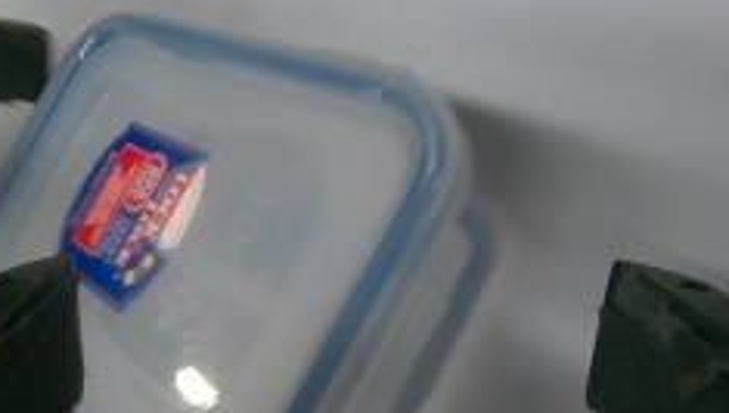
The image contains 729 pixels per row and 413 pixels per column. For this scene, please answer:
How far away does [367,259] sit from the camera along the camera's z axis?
0.110m

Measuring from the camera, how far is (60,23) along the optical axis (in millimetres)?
290

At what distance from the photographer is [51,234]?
15.2 cm

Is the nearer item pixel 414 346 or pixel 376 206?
pixel 376 206

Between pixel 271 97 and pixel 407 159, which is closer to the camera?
pixel 407 159

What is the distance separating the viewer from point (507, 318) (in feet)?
0.489

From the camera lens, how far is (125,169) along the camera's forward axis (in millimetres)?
145

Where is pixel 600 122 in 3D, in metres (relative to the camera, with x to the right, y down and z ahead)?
(0.050, -0.018, 0.157)

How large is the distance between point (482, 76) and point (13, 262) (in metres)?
0.125

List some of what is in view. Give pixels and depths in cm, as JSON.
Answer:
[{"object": "container", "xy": [234, 268], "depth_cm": 12.1}]

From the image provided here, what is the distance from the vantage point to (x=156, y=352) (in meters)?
0.122

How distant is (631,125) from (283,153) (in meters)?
0.076

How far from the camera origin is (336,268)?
11.1 cm

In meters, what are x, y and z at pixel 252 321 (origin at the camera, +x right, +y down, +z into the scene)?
(-0.019, 0.020, 0.114)

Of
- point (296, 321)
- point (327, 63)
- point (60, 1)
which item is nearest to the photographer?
point (296, 321)

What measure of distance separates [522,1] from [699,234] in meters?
0.073

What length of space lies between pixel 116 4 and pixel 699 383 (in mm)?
259

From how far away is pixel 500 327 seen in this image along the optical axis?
14.9 cm
